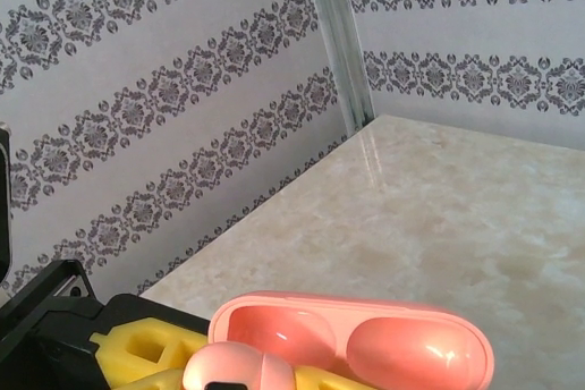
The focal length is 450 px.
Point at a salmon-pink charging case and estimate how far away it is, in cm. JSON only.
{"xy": [413, 350], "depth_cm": 9.4}
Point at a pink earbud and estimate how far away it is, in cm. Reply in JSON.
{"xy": [239, 388], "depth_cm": 7.9}
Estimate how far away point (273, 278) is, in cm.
55.6
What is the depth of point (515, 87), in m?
0.564
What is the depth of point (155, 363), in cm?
12.6
